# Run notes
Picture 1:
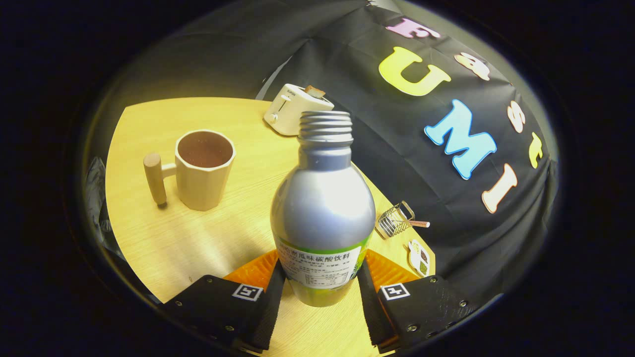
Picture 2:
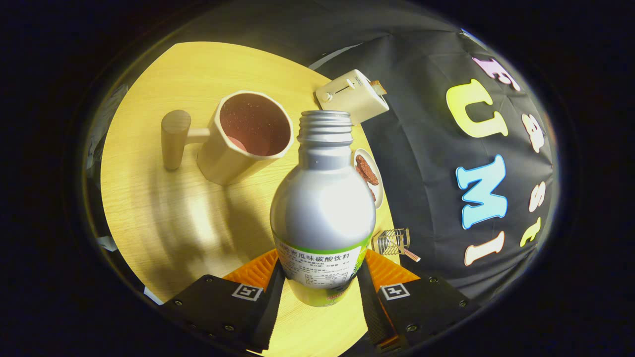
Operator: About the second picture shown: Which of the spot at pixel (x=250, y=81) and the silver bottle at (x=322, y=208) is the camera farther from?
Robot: spot at pixel (x=250, y=81)
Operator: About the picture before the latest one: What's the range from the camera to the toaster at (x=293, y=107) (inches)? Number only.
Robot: 16.9
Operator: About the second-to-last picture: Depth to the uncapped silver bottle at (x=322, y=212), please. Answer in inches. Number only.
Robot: 2.9
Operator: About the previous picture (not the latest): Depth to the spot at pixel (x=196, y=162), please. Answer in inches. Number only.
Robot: 8.6
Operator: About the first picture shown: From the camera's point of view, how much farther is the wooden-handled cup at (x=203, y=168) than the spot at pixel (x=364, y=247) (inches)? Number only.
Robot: 2.1
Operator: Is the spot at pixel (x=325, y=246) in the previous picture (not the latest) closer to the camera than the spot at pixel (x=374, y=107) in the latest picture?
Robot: yes
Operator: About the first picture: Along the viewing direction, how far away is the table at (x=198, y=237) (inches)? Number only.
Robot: 6.8
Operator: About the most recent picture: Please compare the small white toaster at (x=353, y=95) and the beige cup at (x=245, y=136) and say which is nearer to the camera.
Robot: beige cup
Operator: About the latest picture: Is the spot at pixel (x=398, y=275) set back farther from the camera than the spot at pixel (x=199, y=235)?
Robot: no
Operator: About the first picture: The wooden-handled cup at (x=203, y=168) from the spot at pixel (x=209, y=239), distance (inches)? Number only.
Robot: 4.7
